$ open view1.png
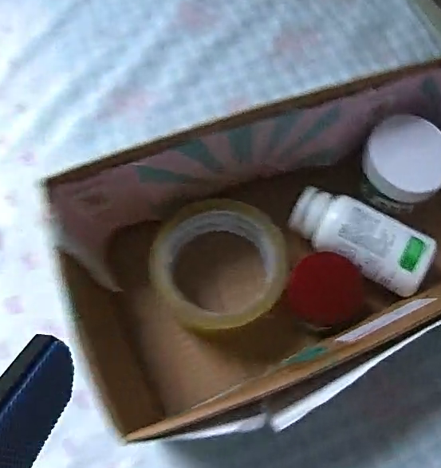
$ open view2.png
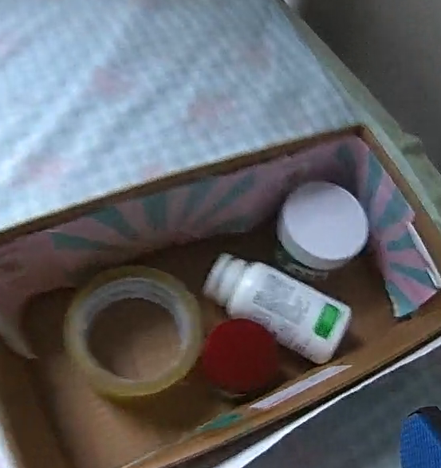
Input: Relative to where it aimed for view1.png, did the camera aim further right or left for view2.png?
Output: right
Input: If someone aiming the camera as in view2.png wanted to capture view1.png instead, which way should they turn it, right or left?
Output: left
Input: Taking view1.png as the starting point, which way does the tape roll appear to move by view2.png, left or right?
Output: left
